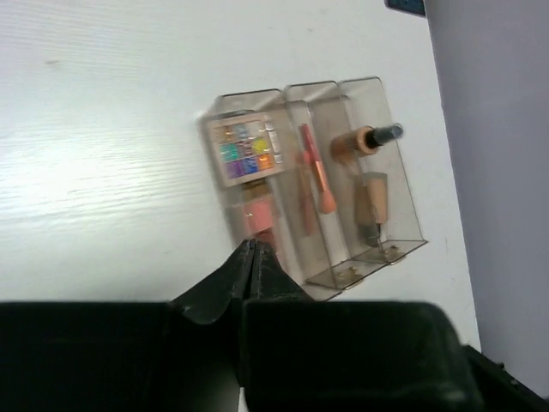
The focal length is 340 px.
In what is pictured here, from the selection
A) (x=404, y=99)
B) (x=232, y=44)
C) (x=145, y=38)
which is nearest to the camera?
(x=145, y=38)

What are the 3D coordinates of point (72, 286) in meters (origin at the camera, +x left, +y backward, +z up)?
(0.172, -0.294, -0.068)

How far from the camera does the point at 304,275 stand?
41.9 centimetres

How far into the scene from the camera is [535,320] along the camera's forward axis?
0.57m

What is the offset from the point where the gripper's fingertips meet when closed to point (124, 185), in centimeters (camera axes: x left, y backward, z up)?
(13.2, -17.3, 3.9)

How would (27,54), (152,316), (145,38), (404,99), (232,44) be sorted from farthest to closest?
(404,99) → (232,44) → (145,38) → (27,54) → (152,316)

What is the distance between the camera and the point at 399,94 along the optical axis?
53.8cm

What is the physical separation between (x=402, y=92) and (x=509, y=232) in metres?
0.31

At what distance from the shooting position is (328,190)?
0.44m

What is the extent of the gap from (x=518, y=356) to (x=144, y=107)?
739mm

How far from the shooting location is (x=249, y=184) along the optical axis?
0.37 meters

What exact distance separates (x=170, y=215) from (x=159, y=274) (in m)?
0.06

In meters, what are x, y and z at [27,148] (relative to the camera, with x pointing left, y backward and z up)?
(0.205, -0.285, 0.052)

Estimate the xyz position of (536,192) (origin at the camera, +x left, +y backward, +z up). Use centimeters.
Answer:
(-43.8, -54.3, 2.7)

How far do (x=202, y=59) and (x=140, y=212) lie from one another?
0.595ft

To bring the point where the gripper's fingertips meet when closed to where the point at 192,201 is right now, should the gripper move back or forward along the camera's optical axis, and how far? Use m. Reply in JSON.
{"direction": "forward", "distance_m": 0.205}

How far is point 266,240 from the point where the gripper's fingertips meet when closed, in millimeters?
224

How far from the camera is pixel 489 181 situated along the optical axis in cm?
59.9

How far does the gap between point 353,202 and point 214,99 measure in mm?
231

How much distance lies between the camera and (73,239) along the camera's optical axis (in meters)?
0.30

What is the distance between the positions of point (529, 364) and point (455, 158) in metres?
0.39

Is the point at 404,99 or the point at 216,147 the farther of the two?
the point at 404,99

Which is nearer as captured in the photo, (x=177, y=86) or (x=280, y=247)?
(x=177, y=86)

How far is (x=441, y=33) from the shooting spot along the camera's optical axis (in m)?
0.62

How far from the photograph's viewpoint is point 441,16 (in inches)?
24.41

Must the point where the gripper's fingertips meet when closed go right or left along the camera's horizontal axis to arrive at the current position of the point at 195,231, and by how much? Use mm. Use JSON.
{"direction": "left", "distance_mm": 71}

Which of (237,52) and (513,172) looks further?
(513,172)
